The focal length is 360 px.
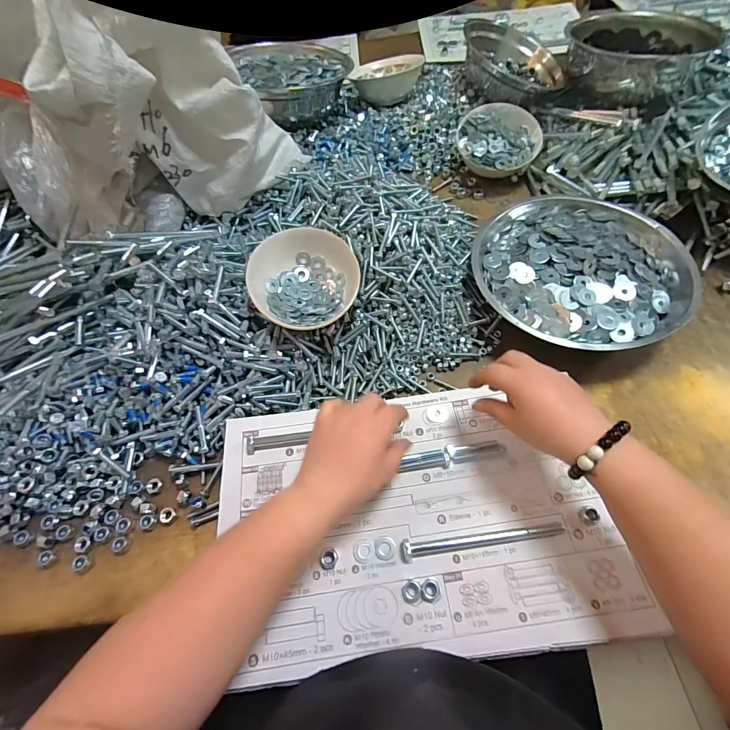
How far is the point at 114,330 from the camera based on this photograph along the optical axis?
0.45 m

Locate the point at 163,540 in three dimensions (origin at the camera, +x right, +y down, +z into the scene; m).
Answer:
(-0.209, 0.183, 0.379)

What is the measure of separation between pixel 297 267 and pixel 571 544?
1.422ft

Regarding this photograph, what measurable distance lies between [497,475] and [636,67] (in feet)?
2.45

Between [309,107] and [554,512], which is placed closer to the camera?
[554,512]

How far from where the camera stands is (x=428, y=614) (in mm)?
319

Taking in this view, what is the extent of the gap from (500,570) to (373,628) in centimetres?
12.5

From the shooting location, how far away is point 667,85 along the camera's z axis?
0.64 metres

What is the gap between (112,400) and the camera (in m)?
0.43

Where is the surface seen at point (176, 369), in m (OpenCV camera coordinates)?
(-0.222, 0.006, 0.430)

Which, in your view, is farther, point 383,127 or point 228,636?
point 383,127

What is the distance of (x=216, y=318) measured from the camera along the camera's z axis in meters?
0.43

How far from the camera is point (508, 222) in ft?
1.73

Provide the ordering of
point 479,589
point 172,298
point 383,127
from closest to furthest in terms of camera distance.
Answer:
point 479,589 → point 172,298 → point 383,127

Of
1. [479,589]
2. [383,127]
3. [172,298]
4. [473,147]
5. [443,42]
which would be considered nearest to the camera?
[479,589]

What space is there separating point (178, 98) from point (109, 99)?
98mm

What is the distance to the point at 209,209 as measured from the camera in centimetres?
58.2

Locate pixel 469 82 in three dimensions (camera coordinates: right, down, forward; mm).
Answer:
(200, -543, 703)

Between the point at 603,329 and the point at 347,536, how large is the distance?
0.37m

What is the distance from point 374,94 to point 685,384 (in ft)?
2.31

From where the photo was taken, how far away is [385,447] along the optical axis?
0.32 m

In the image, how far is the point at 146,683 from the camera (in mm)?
212

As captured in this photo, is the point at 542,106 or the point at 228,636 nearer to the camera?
the point at 228,636
